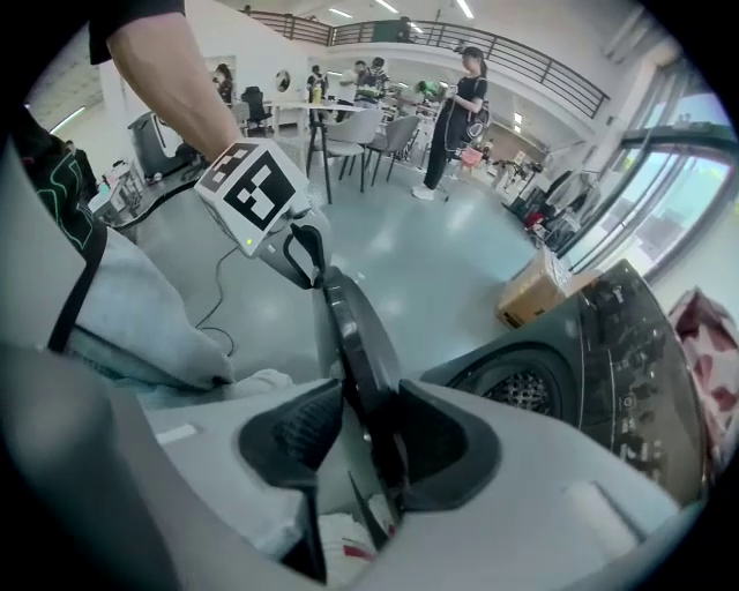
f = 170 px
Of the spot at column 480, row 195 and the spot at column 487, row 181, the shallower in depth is the spot at column 480, row 195.
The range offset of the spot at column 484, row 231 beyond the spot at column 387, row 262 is 0.63m.
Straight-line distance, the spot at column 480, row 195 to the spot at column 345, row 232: 2.90m.
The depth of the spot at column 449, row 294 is 1.12m.
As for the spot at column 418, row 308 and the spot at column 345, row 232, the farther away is the spot at column 345, row 232.
